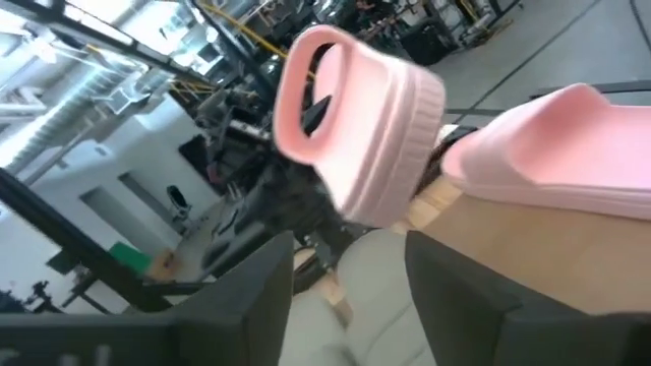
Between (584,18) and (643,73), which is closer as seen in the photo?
(643,73)

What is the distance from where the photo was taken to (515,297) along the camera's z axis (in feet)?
0.209

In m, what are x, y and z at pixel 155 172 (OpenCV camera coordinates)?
(-2.499, -0.192, 4.942)

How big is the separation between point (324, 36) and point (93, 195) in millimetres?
5478

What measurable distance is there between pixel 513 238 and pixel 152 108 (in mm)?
5469

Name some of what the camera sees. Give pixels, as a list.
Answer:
- pink slides (355,132)

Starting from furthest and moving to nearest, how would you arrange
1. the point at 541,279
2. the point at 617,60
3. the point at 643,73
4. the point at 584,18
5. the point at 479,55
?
the point at 479,55
the point at 584,18
the point at 617,60
the point at 643,73
the point at 541,279

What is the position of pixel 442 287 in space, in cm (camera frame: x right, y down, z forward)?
(3.0, 2.5, 8.1)

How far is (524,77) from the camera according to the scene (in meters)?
2.766

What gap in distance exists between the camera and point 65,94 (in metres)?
4.122

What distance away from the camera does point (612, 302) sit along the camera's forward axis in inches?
7.05

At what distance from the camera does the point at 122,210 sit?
4.782 meters

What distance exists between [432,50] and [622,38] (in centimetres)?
271.4

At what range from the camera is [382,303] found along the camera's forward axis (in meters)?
0.267

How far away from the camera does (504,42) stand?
12.013 ft

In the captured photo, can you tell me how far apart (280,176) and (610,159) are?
1.003 ft

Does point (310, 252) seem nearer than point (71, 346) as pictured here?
No

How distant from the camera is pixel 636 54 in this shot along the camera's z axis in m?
2.034
